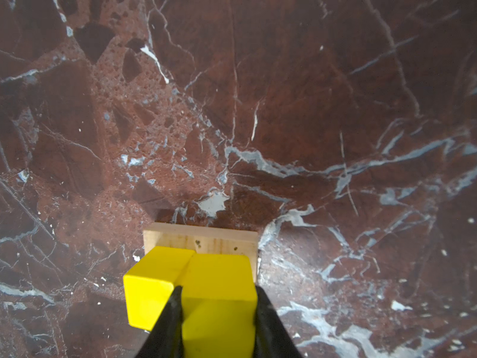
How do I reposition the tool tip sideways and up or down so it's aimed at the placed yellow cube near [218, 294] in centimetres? 0.2 right, then 1.4 up
